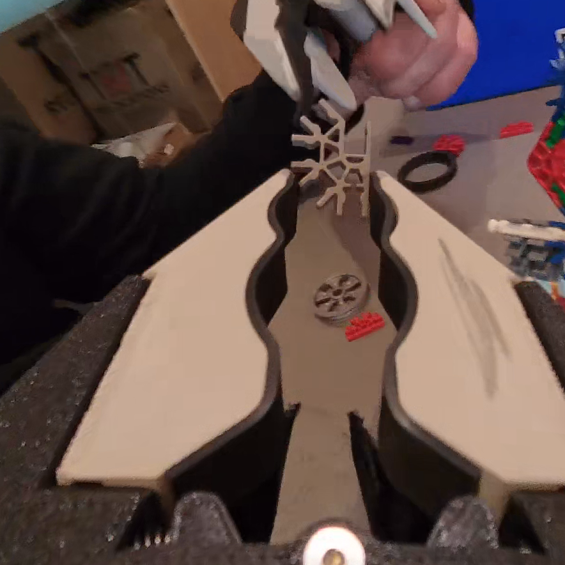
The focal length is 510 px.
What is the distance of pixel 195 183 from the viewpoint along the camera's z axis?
1.518ft

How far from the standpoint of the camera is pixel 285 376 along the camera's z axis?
29.5 centimetres

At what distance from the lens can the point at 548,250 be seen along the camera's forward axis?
7.35 inches

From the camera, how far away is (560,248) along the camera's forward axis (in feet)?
0.596

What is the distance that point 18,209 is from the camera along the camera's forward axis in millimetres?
403

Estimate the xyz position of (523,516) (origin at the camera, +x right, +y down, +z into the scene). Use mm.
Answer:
(29, 27, 61)

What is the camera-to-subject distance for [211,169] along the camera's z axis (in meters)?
0.453

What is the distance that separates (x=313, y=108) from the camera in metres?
0.170

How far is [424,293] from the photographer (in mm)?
91

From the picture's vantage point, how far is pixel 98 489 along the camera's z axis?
68 mm

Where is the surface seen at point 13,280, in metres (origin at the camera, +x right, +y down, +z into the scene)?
(-0.182, -0.006, 0.384)

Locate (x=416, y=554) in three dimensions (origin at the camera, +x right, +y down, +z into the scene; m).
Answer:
(0.014, 0.027, 0.054)
